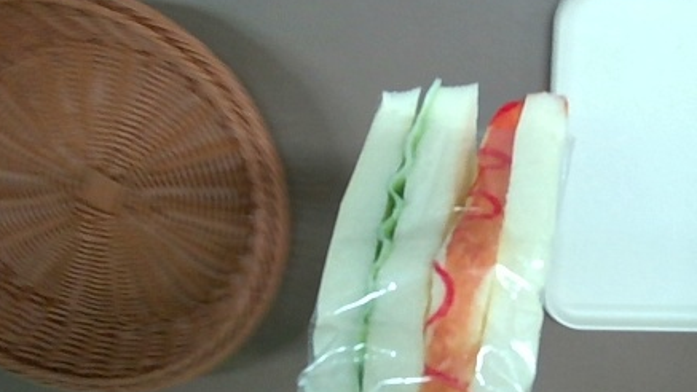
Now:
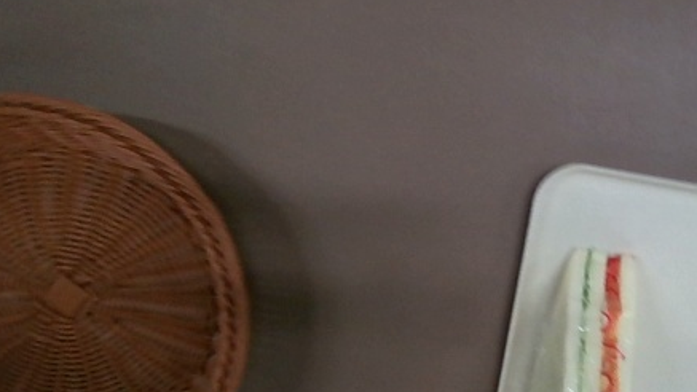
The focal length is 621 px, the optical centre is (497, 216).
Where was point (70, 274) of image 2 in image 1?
[102, 168]
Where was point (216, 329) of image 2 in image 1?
[253, 205]
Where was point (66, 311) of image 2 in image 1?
[106, 207]
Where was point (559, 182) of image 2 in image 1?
[580, 2]
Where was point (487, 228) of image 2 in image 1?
[511, 64]
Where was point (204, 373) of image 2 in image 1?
[249, 253]
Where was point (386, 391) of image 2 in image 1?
hidden
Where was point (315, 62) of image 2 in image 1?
out of view
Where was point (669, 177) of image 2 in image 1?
out of view
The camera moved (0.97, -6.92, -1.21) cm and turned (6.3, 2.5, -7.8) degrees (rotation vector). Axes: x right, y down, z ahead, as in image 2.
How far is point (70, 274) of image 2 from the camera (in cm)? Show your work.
Same point in image 1: (102, 168)
Lens distortion: small
Without the rotation = (102, 168) rotated by (-6.3, -2.5, 7.8) degrees = (72, 180)
Parallax in y = 180 - 274 = -94 px
Pixels from centre = 180 - 216 = -36 px
Depth = (focal length · move down - pixels from centre · move ahead) / parallax = (621 · (-6.92) - (-36) · (-1.21)) / (-94) = (-4297.32 - 43.56) / (-94) = -4340.88 / (-94) = 46.2 cm
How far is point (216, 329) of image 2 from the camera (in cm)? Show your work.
Same point in image 1: (253, 205)
Lens distortion: small
Without the rotation = (253, 205) rotated by (-6.3, -2.5, 7.8) degrees = (220, 238)
Parallax in y = 238 - 329 = -91 px
Pixels from centre = 238 - 216 = 22 px
Depth = (focal length · move down - pixels from centre · move ahead) / parallax = (621 · (-6.92) - 22 · (-1.21)) / (-91) = (-4297.32 - (-26.62)) / (-91) = -4270.7 / (-91) = 46.9 cm
